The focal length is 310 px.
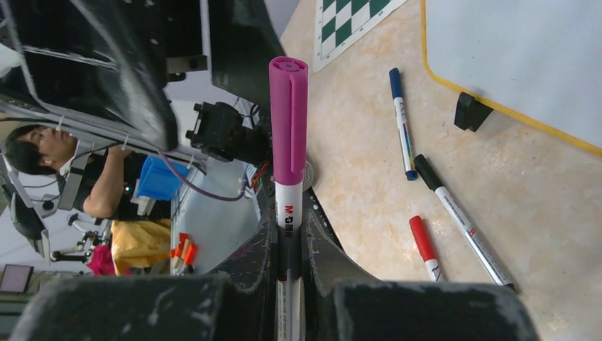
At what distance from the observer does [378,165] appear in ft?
1.17

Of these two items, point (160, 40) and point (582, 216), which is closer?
point (160, 40)

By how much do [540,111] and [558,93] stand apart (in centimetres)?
1.9

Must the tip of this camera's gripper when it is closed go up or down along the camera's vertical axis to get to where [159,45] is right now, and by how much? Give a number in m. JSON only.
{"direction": "up", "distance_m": 0.087}

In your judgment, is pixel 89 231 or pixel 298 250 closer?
pixel 298 250

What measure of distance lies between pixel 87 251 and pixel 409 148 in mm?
3304

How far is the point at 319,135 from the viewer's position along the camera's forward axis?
1.552 ft

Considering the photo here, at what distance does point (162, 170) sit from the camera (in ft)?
3.44

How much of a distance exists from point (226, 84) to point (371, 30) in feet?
1.11

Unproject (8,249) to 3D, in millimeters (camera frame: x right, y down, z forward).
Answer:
(-2613, 681, 2705)

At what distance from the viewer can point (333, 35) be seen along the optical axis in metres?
0.52

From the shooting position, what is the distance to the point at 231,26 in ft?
0.50

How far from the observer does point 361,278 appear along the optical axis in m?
0.07

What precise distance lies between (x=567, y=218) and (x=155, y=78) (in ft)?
0.84

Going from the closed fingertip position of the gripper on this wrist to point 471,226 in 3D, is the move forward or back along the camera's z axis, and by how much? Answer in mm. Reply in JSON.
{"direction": "forward", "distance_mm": 97}

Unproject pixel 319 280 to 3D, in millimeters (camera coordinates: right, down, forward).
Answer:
(4, 24, 68)

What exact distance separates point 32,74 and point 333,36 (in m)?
0.46

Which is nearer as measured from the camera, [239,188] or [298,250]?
[298,250]

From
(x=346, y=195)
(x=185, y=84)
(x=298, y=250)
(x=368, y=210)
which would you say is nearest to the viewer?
(x=298, y=250)

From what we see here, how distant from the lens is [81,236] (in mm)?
3035

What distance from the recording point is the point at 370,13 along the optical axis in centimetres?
44.6

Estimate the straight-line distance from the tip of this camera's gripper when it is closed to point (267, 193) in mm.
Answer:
395

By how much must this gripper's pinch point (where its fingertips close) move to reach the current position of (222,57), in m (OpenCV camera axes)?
(-0.038, -0.082, 0.015)

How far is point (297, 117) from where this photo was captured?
94 millimetres

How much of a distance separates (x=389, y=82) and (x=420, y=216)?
17.5 cm

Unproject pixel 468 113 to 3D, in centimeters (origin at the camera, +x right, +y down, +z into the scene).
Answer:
(13.7, -4.9, 25.1)

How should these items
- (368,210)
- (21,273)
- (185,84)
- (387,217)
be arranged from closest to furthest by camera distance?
(387,217) < (368,210) < (185,84) < (21,273)
